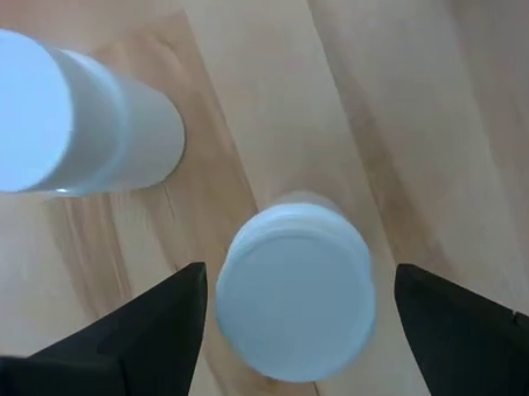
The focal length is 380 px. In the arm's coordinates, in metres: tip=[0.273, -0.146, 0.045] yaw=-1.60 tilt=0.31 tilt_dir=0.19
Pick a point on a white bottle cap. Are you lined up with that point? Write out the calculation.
White bottle cap: at (294, 286)
Going straight down, the gripper lands at: (303, 280)
Gap right in the picture ≈ -0.002 m
Gap up in the picture ≈ 0.005 m
Picture right, in the arm's axes = (cos(yaw), sin(yaw)) = (cos(-1.60), sin(-1.60)) = (-0.029, -1.000)
Picture up, in the arm's axes = (-sin(yaw), cos(yaw)) = (1.000, -0.029)
Move = gap right × picture right + gap up × picture up = -0.002 × (-0.029, -1.000) + 0.005 × (1.000, -0.029) = (0.005, 0.002) m
Goal = tip + move = (0.273, -0.146) + (0.005, 0.002) = (0.278, -0.144) m
Distance to move = √(0.005² + 0.002²) = 0.005 m
Lined up (within 0.02 m)? 0.005 < 0.02, so yes
